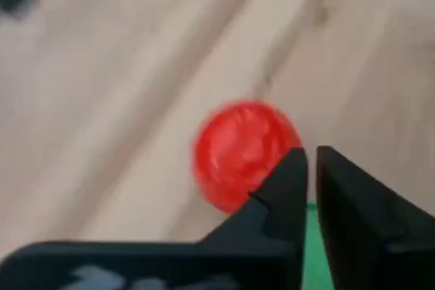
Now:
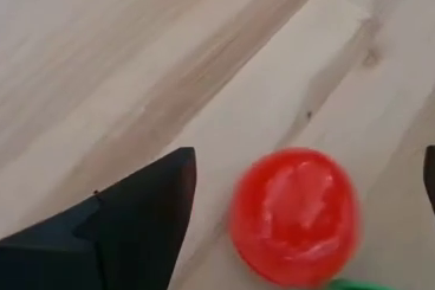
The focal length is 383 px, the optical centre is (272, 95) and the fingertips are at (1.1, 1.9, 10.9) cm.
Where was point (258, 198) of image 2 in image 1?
[205, 149]
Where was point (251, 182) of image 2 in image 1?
[204, 139]
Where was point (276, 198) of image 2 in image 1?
[222, 146]
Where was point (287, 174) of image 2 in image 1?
[232, 126]
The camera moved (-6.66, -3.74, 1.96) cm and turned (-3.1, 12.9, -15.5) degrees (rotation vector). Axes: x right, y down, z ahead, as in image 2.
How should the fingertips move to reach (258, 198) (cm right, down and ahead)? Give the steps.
Same point in image 1: (205, 149)
Lens distortion: small
With the camera's turn undone = (205, 149) rotated by (3.1, -12.9, 15.5) degrees = (102, 98)
Shift in x = 102 - 258 = -156 px
Pixels from centre = 102 - 272 = -170 px
Depth = (focal length × move right - pixels from centre × move ahead) / shift = (383 × (-6.66) - (-170) × 1.96) / (-156) = (-2550.78 - (-333.2)) / (-156) = -2217.58 / (-156) = 14.2 cm
Right of the camera = (x - centre x) × depth / focal length = (258 - 272) × 14.2 / 383 = -0.5 cm
Down from the camera = (y - centre y) × depth / focal length = (198 - 95) × 14.2 / 383 = 3.8 cm
From the fingertips = (right, down, depth) - fingertips = (-0.5, 3.8, 14.2) - (1.1, 1.9, 10.9) = (-1.6, 1.9, 3.3) cm
Is that point where the fingertips would close? no
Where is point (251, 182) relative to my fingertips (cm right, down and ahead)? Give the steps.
Same point in image 1: (204, 139)
Lens distortion: small
With the camera's turn undone = (204, 139) rotated by (3.1, -12.9, 15.5) degrees = (104, 87)
Shift in x = 104 - 251 = -147 px
Pixels from centre = 104 - 272 = -168 px
Depth = (focal length × move right - pixels from centre × move ahead) / shift = (383 × (-6.66) - (-168) × 1.96) / (-147) = (-2550.78 - (-329.28)) / (-147) = -2221.5 / (-147) = 15.1 cm
Right of the camera = (x - centre x) × depth / focal length = (251 - 272) × 15.1 / 383 = -0.8 cm
Down from the camera = (y - centre y) × depth / focal length = (182 - 95) × 15.1 / 383 = 3.4 cm
From the fingertips = (right, down, depth) - fingertips = (-0.8, 3.4, 15.1) - (1.1, 1.9, 10.9) = (-1.9, 1.5, 4.2) cm
Is that point where the fingertips would close? no
